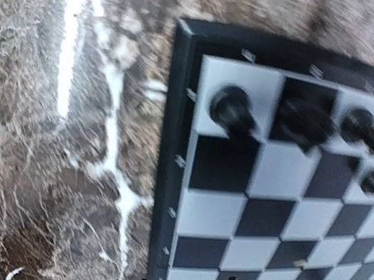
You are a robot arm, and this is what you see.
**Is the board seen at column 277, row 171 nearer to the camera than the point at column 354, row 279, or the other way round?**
the board seen at column 277, row 171

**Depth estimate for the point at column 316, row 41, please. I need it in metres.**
roughly 0.116 m

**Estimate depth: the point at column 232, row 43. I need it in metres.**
roughly 0.100 m

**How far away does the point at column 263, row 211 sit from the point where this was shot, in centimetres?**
roughly 14.0 cm

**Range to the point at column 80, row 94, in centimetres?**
roughly 12.3 cm

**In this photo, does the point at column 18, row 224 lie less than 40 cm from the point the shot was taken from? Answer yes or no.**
yes

